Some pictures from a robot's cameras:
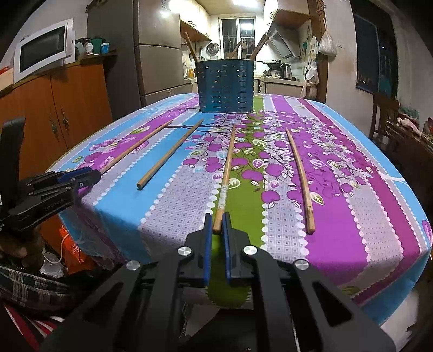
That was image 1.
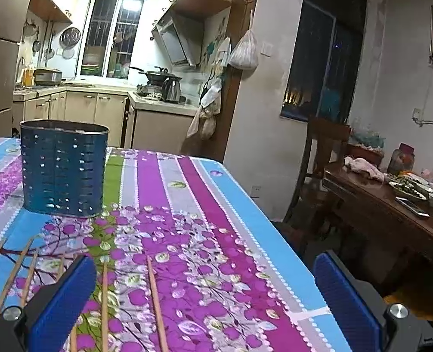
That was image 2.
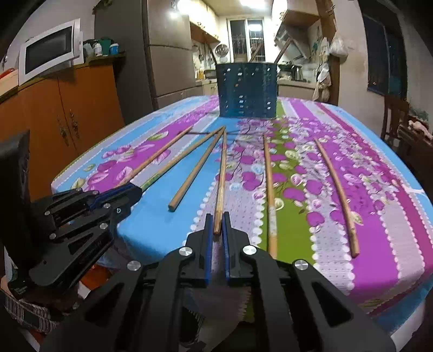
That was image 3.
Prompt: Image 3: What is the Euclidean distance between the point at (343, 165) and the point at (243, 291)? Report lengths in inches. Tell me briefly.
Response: About 8.7 inches.

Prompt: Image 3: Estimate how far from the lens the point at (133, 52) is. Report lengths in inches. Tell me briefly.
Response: I'd estimate 28.2 inches.

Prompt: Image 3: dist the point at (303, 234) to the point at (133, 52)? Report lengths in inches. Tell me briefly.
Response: It comes to 47.4 inches.

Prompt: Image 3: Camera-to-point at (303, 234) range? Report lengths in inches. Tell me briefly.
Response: About 4.8 inches from the camera.

